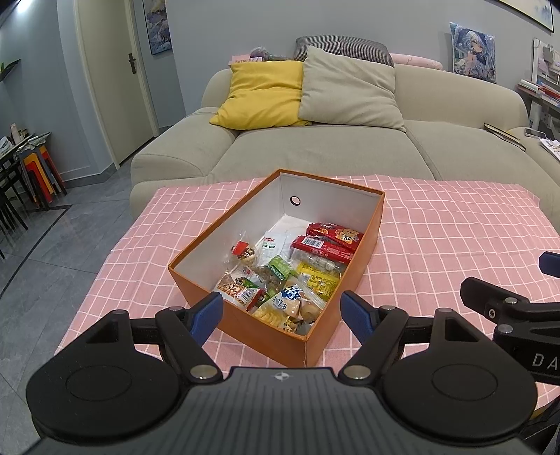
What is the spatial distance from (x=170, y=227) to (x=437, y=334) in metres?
0.593

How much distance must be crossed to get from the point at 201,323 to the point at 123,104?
9.259 feet

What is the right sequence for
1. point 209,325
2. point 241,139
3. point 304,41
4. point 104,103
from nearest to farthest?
point 209,325 → point 241,139 → point 304,41 → point 104,103

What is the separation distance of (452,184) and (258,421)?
0.808 m

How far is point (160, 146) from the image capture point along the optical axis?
2.775 ft

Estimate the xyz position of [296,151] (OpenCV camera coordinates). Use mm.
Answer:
(51, -268, 820)

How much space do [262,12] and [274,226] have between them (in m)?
1.306

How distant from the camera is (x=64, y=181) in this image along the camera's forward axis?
6.341 ft

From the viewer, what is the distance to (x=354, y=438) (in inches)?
1.52

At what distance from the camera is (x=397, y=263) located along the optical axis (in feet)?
1.440

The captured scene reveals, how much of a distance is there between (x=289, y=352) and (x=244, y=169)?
623mm

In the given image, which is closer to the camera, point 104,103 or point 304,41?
point 304,41

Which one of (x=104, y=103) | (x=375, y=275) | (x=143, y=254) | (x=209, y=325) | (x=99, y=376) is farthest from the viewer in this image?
(x=104, y=103)

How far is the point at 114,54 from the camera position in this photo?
5.594 feet

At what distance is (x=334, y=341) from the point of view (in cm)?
34.4

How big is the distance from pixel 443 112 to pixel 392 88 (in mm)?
332

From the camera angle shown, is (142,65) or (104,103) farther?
(142,65)

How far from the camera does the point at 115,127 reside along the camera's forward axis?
1993 millimetres

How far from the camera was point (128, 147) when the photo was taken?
2.241m

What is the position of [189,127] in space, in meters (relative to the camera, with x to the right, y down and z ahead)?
(-0.376, -0.441, 0.969)

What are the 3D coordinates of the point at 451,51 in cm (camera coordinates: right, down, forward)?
(98.0, -105.2, 97.6)

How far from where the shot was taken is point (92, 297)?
0.433 m
